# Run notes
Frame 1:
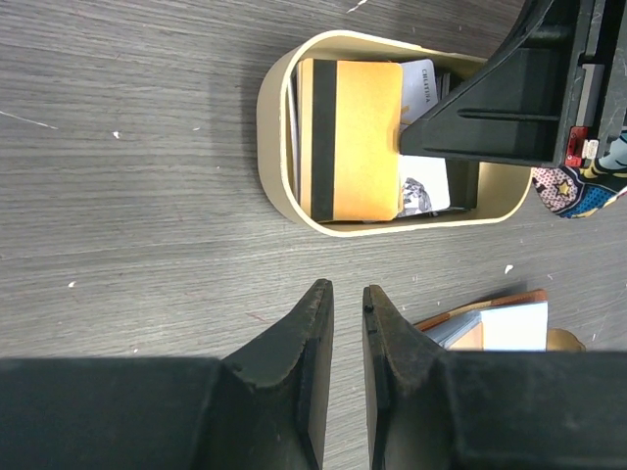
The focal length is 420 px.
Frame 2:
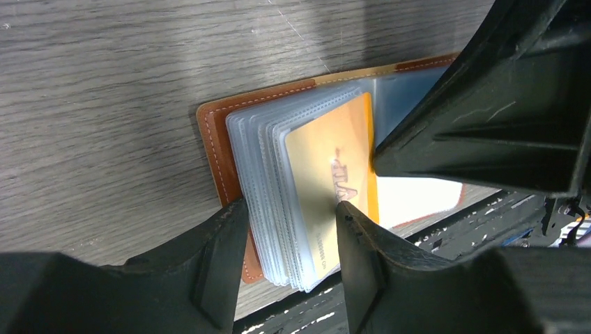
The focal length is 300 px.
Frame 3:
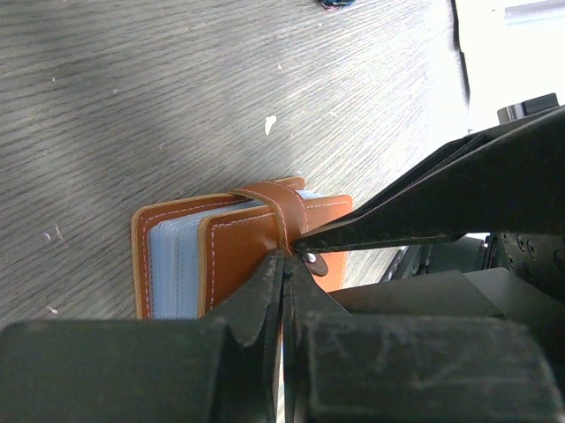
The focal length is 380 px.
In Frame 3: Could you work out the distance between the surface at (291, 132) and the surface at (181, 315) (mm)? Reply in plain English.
The actual distance between the surface at (291, 132) and the surface at (181, 315) is close to 111 millimeters.

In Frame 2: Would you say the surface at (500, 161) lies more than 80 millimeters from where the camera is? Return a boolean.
True

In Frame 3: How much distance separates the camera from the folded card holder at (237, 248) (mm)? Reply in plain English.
The folded card holder at (237, 248) lies at roughly 126 millimeters from the camera.

